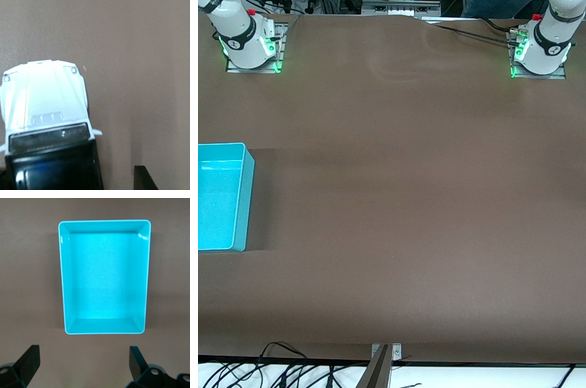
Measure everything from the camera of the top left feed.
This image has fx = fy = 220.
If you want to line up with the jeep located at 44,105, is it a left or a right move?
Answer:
Left
